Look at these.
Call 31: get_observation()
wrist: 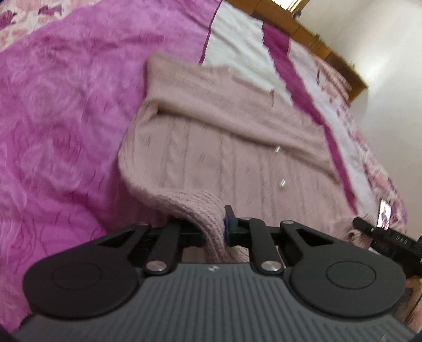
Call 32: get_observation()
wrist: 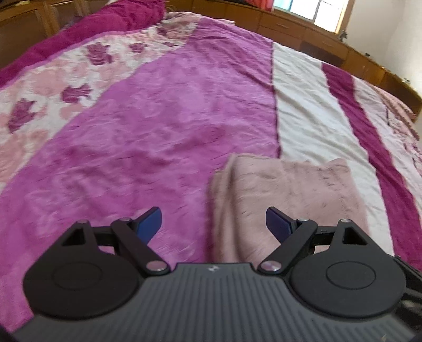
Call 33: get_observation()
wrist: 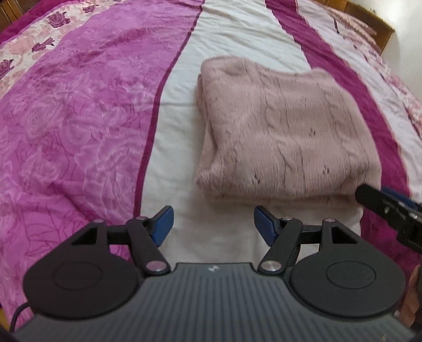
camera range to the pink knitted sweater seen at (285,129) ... 198 mm.
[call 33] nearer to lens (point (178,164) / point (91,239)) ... Point (91,239).
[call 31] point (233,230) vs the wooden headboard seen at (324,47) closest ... Point (233,230).
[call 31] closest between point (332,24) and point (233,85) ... Point (233,85).
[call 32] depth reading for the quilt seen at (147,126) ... 349 mm.
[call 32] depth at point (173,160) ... 298 mm.
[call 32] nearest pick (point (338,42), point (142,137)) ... Point (142,137).
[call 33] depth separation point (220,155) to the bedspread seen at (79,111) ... 68 mm.
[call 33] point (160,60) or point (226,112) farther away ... Point (160,60).
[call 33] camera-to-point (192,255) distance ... 171 mm.
